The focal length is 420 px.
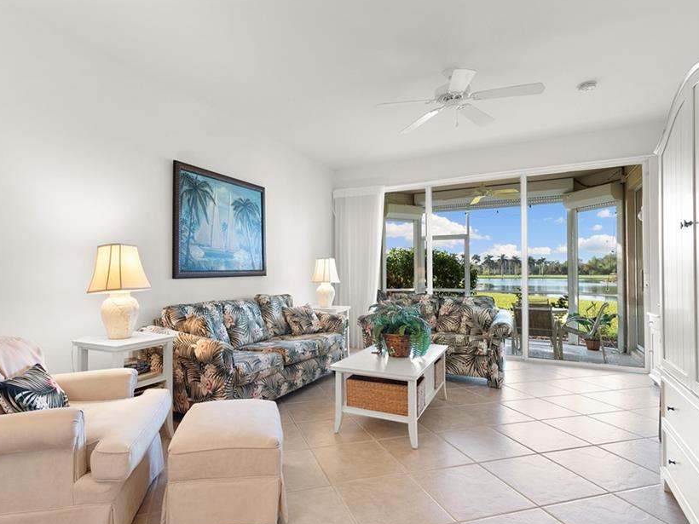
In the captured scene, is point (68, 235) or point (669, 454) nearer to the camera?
point (669, 454)

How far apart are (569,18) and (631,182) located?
3093 millimetres

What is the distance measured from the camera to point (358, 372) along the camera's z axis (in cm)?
287

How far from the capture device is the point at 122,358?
243 cm

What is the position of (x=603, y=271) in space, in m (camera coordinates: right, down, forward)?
(2.93, 0.11, 5.14)

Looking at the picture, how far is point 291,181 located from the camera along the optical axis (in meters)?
5.37

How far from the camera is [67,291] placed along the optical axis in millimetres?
2638

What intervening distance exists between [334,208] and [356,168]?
688 mm

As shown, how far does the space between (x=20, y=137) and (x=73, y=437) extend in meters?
1.92

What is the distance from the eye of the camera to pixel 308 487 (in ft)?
7.07

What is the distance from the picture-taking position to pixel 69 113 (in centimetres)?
267

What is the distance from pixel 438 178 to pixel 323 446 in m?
4.20

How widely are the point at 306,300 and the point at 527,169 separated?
3247 mm

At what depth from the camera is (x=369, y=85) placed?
3.59 m

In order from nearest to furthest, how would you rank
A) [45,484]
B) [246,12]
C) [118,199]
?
[45,484] → [246,12] → [118,199]

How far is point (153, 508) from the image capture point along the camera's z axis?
1930 millimetres

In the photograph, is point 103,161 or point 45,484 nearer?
point 45,484

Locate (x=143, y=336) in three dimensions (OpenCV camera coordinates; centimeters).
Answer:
(-139, 50, 271)

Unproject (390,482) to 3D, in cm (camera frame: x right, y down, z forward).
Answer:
(21, 117, 223)

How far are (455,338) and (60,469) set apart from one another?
11.7ft

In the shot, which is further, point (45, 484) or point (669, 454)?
point (669, 454)

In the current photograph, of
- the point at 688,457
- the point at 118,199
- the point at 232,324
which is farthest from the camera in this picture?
the point at 232,324

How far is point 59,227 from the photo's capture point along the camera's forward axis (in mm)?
2592
